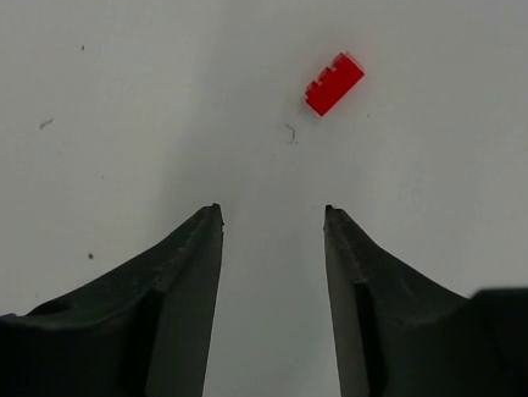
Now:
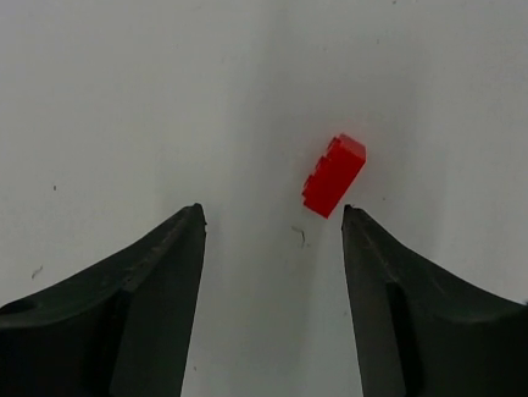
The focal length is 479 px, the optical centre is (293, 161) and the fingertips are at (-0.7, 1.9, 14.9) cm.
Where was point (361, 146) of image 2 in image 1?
[360, 65]
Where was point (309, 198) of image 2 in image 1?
[309, 97]
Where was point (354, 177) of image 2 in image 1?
[353, 85]
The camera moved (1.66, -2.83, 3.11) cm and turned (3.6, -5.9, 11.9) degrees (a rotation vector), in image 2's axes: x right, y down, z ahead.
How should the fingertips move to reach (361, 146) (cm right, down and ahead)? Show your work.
Match in image 1: (360, 65)
Lens distortion: small
Corrected for the turn = (360, 65) rotated by (-3.6, 5.9, -11.9) degrees = (391, 77)
Disparity in y = 77 - 146 = -69 px
Pixels from centre = 77 - 161 = -84 px
Depth = (focal length · move down - pixels from centre · move ahead) / disparity = (479 · (-2.83) - (-84) · 3.11) / (-69) = (-1355.57 - (-261.24)) / (-69) = -1094.33 / (-69) = 15.9 cm
Right of the camera = (x - centre x) · depth / focal length = (361 - 293) · 15.9 / 479 = 2.3 cm
Down from the camera = (y - centre y) · depth / focal length = (146 - 161) · 15.9 / 479 = -0.5 cm
From the fingertips = (right, down, depth) - fingertips = (2.3, -0.5, 15.9) - (-0.7, 1.9, 14.9) = (3.0, -2.4, 1.0) cm
Between the fingers? no
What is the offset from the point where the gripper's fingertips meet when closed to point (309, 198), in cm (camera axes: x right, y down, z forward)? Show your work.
Match in image 1: (309, 97)
Lens distortion: small
Corrected for the turn = (309, 97) rotated by (-3.6, 5.9, -11.9) degrees = (348, 120)
Disparity in y = 120 - 198 = -78 px
Pixels from centre = 120 - 161 = -41 px
Depth = (focal length · move down - pixels from centre · move ahead) / disparity = (479 · (-2.83) - (-41) · 3.11) / (-78) = (-1355.57 - (-127.51)) / (-78) = -1228.06 / (-78) = 15.7 cm
Right of the camera = (x - centre x) · depth / focal length = (309 - 293) · 15.7 / 479 = 0.5 cm
Down from the camera = (y - centre y) · depth / focal length = (198 - 161) · 15.7 / 479 = 1.2 cm
From the fingertips = (right, down, depth) - fingertips = (0.5, 1.2, 15.7) - (-0.7, 1.9, 14.9) = (1.2, -0.7, 0.8) cm
Between the fingers? maybe
